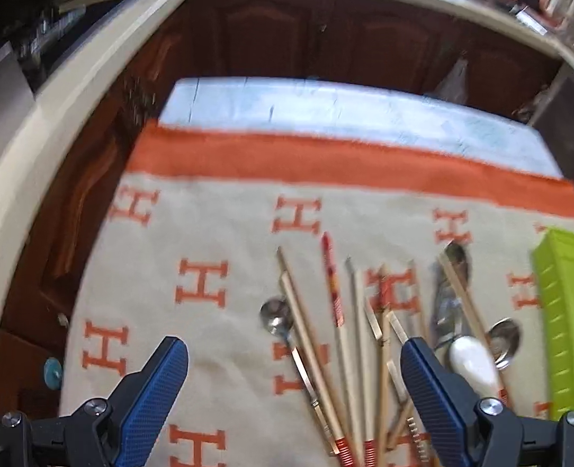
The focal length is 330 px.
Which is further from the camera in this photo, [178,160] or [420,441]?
[178,160]

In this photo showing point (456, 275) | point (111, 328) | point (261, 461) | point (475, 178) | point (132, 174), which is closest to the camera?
point (261, 461)

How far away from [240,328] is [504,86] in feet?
3.43

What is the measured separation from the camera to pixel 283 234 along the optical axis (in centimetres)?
31.7

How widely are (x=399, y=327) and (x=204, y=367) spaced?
173mm

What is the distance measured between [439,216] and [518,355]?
17.9 cm

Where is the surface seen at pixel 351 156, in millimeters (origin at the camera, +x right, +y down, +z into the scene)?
(76, -92, 378)

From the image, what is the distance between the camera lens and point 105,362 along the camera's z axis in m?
0.24

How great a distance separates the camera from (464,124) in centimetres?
45.4

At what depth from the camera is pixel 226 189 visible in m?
0.34

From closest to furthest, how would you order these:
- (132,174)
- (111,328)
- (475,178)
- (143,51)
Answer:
(111,328) → (132,174) → (475,178) → (143,51)

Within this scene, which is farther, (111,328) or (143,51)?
(143,51)

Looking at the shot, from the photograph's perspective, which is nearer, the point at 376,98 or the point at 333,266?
the point at 333,266

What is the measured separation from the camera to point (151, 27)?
16.00 inches

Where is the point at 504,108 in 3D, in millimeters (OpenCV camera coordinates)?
(720, -426, 854)

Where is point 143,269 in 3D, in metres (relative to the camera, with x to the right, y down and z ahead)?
(-0.136, 0.033, 0.286)

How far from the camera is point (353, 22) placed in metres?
0.69

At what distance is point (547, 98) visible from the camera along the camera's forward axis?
28.48 inches

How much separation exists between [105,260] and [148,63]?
1.157ft

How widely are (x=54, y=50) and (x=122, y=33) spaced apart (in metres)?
0.13

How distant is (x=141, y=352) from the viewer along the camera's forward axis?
24.6 cm

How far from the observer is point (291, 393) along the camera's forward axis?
0.24m

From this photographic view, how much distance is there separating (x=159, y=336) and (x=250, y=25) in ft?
2.52
